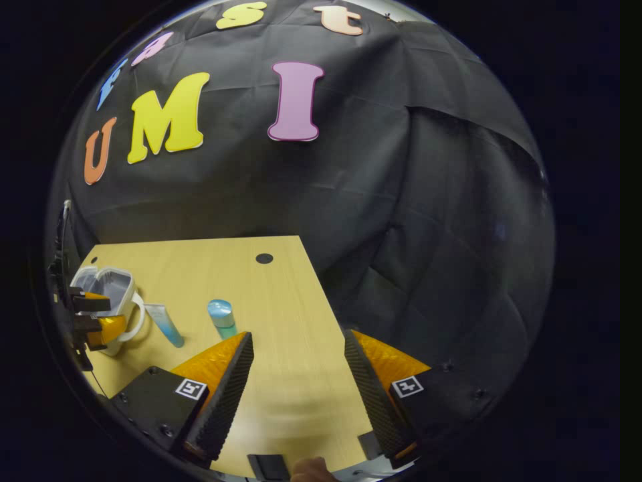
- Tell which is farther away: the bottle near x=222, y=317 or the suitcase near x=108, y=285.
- The suitcase.
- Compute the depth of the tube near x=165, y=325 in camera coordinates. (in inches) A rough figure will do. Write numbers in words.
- Eleven inches.
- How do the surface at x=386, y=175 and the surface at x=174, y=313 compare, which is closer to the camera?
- The surface at x=174, y=313.
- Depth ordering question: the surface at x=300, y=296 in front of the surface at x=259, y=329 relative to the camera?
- No.
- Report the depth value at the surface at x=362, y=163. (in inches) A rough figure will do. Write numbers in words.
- Thirty-one inches.
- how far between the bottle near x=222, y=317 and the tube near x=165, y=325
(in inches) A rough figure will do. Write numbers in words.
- Five inches.
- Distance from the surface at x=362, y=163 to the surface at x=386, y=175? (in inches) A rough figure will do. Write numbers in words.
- Five inches.
